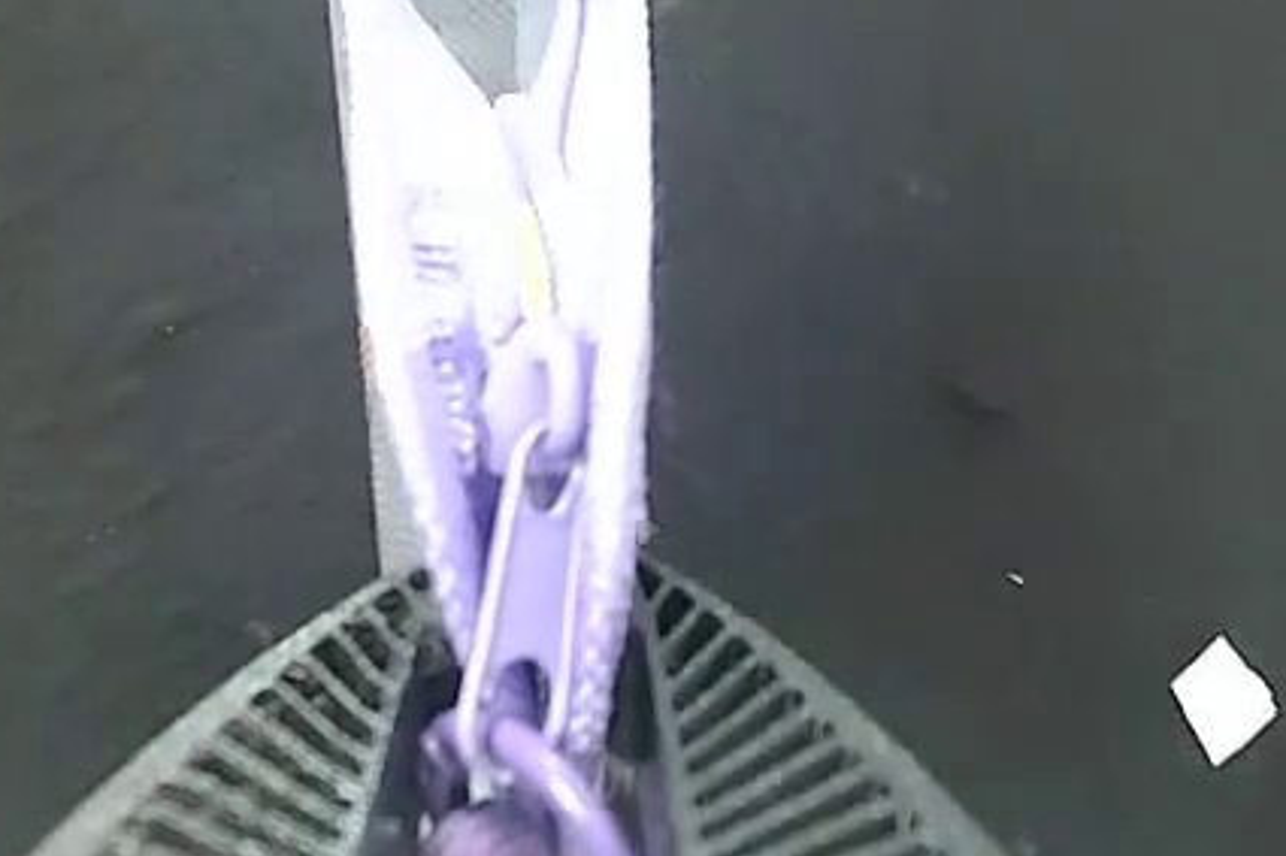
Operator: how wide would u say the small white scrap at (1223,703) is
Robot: Approximately 25 mm.
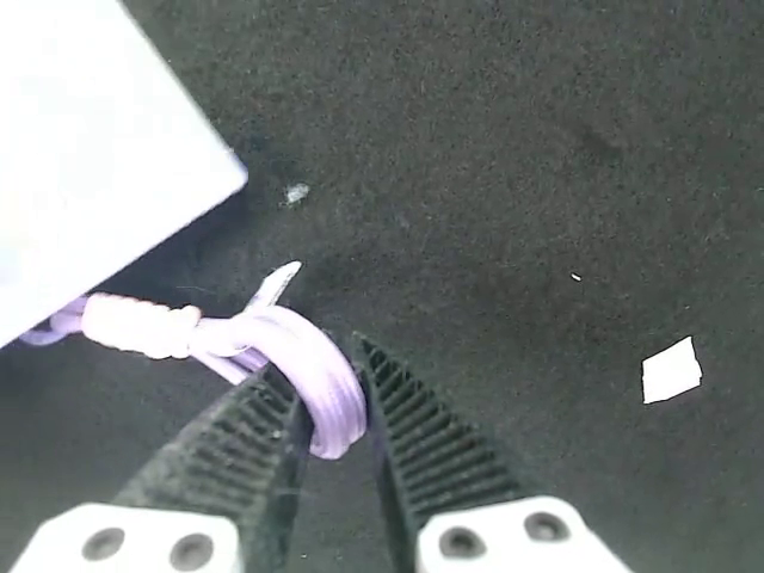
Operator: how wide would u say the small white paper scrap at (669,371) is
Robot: Approximately 24 mm.
